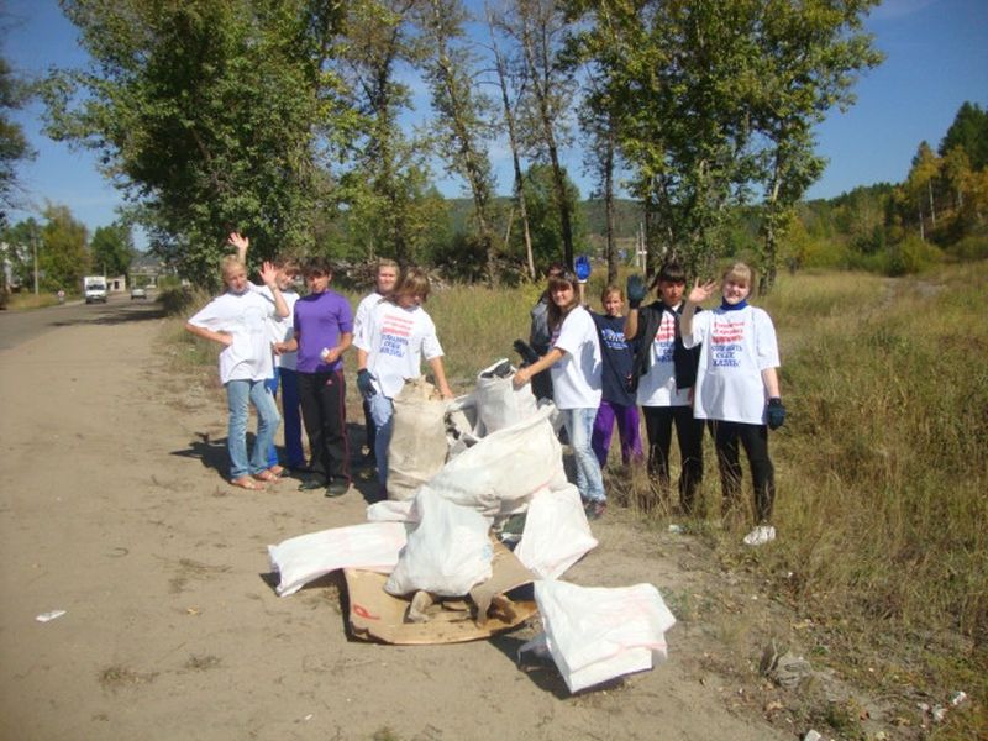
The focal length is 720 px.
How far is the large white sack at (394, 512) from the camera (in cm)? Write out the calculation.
Edges: (366, 513), (415, 510)
True size ≈ 30.4 cm
Size in pixels = √((415 − 366)² + (513 − 510)²) = 49 px
Depth = focal length × true size / size in pixels = 720 × 30.4 / 49 = 446.7 cm
